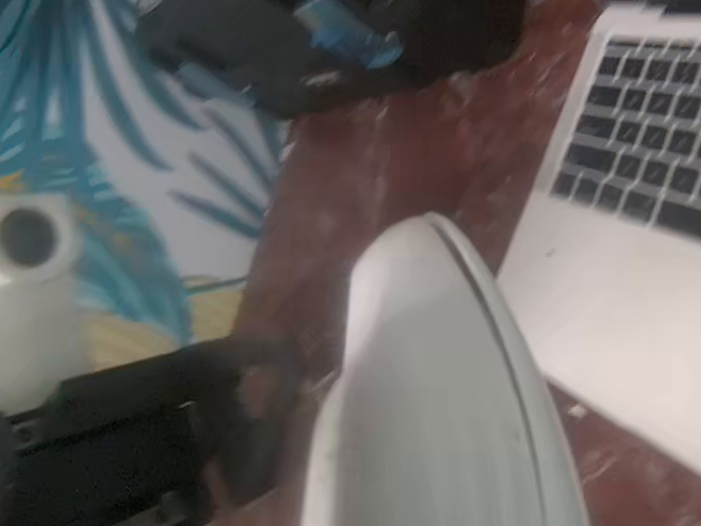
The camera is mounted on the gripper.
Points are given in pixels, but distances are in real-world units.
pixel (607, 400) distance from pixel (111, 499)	227 mm
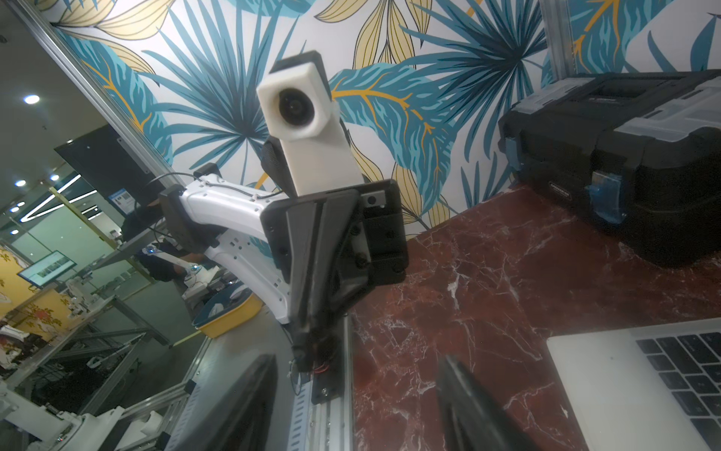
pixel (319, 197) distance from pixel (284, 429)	521 mm
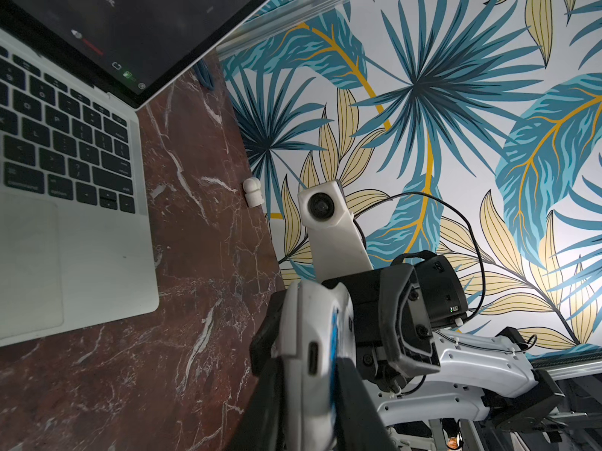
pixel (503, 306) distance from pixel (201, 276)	771 mm
